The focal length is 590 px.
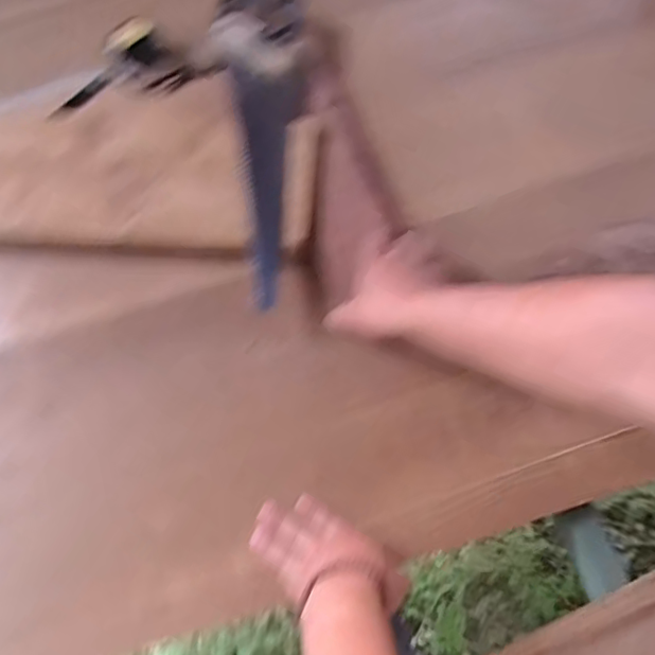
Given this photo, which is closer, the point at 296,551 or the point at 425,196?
the point at 296,551

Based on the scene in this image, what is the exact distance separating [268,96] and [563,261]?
39.2cm

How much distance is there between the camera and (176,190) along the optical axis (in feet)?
2.231

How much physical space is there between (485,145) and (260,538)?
52.2 centimetres

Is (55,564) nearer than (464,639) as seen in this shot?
Yes

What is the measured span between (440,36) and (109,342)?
1.801ft

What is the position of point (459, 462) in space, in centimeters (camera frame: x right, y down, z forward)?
(13.0, 13.4, 59.7)

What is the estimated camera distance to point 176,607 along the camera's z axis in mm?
550

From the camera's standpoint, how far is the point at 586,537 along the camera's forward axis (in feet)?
1.949

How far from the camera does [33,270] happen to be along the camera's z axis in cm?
65.4

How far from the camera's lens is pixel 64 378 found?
628 millimetres

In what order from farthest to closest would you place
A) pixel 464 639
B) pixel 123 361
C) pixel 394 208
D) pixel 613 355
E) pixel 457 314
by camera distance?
pixel 464 639, pixel 394 208, pixel 123 361, pixel 457 314, pixel 613 355

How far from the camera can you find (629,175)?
72.2 centimetres

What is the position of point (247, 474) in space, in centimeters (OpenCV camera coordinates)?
(-8.5, 15.5, 62.1)

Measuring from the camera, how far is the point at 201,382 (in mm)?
639

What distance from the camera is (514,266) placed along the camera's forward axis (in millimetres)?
688

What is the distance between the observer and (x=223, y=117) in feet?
2.275

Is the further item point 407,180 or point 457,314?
point 407,180

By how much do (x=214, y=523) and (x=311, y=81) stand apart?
52.7 cm

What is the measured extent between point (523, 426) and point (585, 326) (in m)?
0.253

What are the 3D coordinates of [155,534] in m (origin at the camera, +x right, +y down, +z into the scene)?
(-0.173, 0.208, 0.586)

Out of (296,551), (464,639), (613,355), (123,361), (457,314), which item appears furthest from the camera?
(464,639)

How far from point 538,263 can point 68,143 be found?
1.850ft
